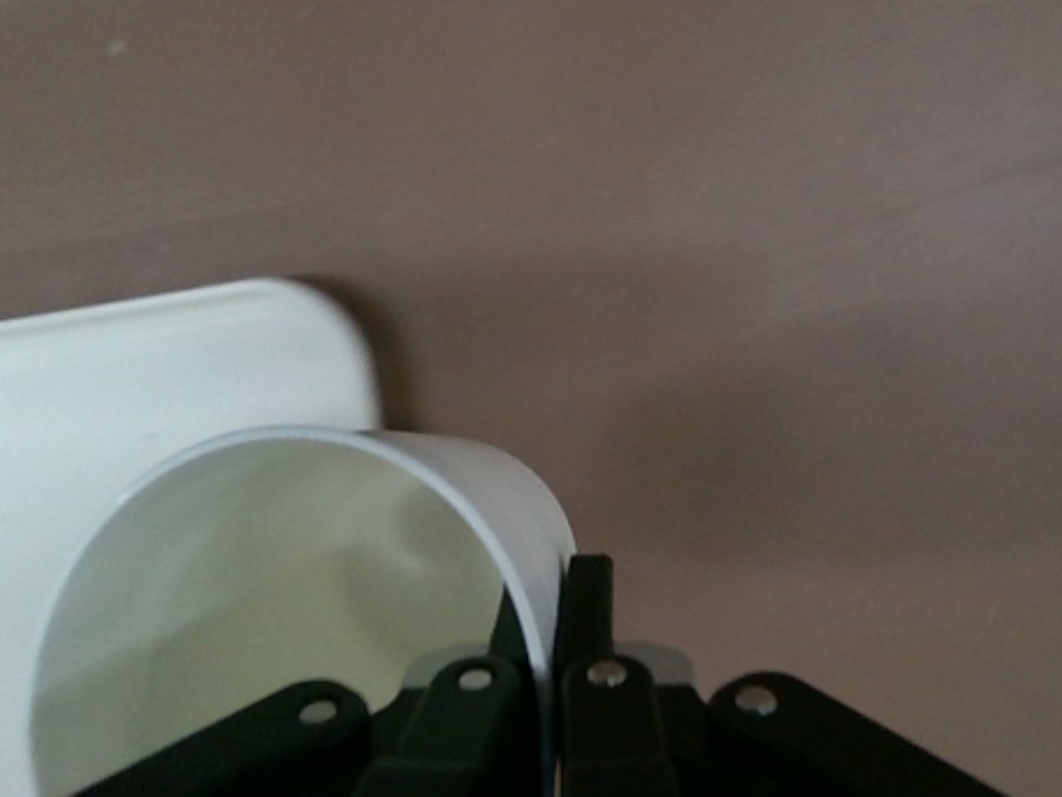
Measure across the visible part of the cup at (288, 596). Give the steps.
Actual size ~ 8.6 cm
Edges: (44, 632), (567, 557)
Apparent size = sqrt((567 - 44)**2 + (632 - 557)**2) = 528 px
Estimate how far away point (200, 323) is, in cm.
28.4
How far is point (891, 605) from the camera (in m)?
0.273
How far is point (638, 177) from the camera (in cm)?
27.7
